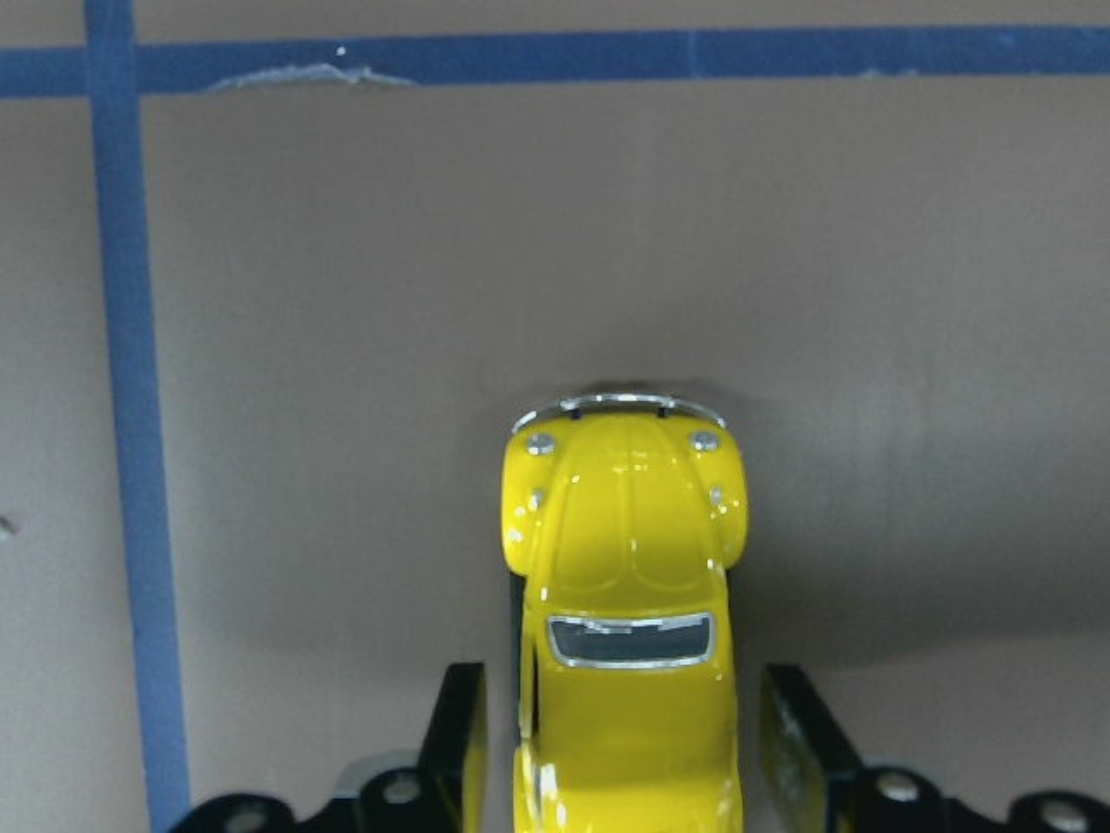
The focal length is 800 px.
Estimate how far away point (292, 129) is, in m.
0.164
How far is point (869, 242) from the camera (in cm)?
16.7
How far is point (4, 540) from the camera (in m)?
0.173
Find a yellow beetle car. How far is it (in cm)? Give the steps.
Pixel: (621, 485)
Edges: (517, 612), (727, 612)
Span in pixels = 727 - 517 = 210 px
Actual span: about 3.8 cm
Distance from the camera = focal length * actual span / span in pixels = 800 * 3.8 / 210 = 14.5 cm
